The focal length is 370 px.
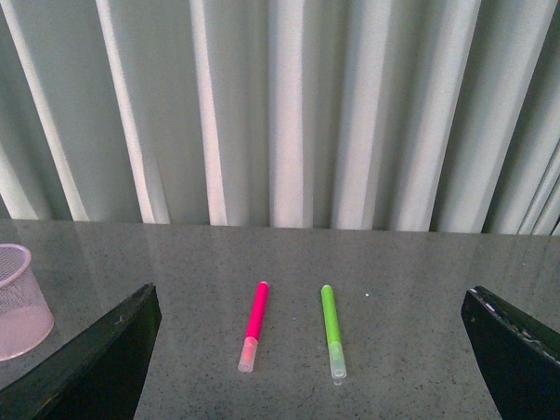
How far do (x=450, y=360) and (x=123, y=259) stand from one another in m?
0.47

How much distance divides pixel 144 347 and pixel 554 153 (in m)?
0.66

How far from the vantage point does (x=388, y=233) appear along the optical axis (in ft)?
2.13

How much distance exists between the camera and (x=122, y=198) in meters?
0.69

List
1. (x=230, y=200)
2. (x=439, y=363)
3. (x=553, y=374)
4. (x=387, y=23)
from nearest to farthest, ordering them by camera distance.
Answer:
(x=553, y=374) → (x=439, y=363) → (x=387, y=23) → (x=230, y=200)

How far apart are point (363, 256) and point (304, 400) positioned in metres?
0.27

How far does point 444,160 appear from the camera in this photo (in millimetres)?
611

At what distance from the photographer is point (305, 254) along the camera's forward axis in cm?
58.9

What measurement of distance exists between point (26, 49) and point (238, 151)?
324mm

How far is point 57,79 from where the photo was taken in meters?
0.54

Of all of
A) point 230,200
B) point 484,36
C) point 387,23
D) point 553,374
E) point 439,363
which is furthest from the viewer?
point 230,200

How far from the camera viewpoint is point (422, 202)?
2.032 feet

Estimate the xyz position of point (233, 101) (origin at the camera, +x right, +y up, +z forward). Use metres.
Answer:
(-0.071, 0.164, 0.562)

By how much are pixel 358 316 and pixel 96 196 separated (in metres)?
0.50

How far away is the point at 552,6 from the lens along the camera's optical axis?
459mm

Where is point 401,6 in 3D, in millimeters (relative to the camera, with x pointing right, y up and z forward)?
(158, 263, 481)

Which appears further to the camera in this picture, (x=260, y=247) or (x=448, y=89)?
(x=260, y=247)

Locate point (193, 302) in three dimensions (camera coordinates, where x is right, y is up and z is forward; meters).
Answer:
(-0.114, -0.122, 0.486)

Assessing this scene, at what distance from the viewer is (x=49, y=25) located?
0.51 metres

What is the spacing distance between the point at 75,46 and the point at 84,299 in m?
0.36

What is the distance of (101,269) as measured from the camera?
1.804ft

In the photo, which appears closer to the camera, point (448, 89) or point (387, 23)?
point (387, 23)

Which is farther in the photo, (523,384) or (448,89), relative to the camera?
(448,89)
